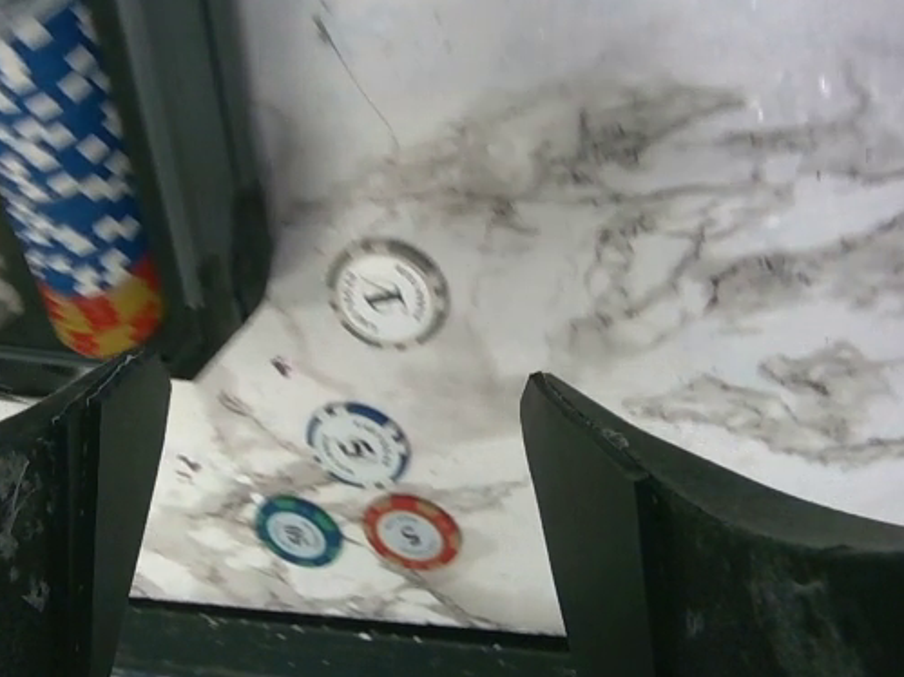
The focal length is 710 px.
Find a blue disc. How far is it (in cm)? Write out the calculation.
Location: (294, 527)
Endpoints: (260, 512), (339, 552)
Span in pixels = √((339 - 260)² + (552 - 512)²) = 89 px
Physical span ≈ 3.9 cm
Distance from the camera = focal length × physical span / span in pixels = 710 × 3.9 / 89 = 31.1 cm
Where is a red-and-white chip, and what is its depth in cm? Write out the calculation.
Location: (410, 533)
Endpoints: (365, 517), (460, 548)
Span in pixels = √((460 - 365)² + (548 - 517)²) = 100 px
Physical span ≈ 4.0 cm
Distance from the camera = focal length × physical span / span in pixels = 710 × 4.0 / 100 = 28.4 cm
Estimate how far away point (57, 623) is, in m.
0.099
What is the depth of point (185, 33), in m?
0.176
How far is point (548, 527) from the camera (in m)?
0.128
